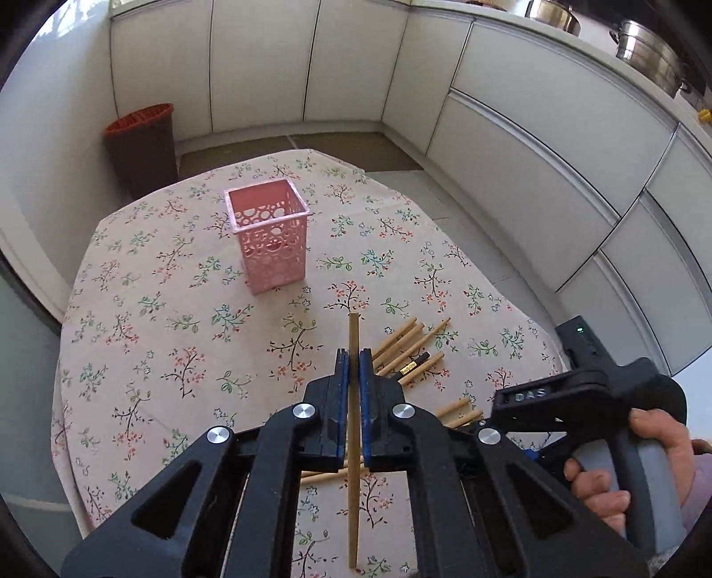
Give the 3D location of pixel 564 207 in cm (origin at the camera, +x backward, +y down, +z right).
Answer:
(-56.3, -22.7, 57.2)

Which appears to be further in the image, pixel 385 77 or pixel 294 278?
pixel 385 77

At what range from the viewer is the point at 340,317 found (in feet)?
1.007

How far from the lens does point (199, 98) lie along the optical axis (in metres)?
0.736

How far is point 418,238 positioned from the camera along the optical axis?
40.9 centimetres

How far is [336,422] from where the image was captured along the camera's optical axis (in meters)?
0.076

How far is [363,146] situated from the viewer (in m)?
1.137

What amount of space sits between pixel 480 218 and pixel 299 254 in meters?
0.833

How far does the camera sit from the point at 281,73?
80.4cm

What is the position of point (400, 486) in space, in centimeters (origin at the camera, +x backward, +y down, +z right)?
(-20.7, 18.4, 4.2)

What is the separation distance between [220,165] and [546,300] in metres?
1.253

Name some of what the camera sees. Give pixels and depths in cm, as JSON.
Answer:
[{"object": "pink perforated plastic holder", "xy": [269, 237], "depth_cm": 24.6}, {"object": "desk", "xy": [147, 337], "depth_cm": 24.1}]

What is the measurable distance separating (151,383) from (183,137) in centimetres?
107.8

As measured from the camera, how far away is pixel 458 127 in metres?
0.812

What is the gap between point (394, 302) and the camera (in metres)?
0.331

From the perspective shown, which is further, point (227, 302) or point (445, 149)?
point (445, 149)

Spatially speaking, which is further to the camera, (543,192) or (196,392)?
(543,192)

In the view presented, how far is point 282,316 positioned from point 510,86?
886 millimetres
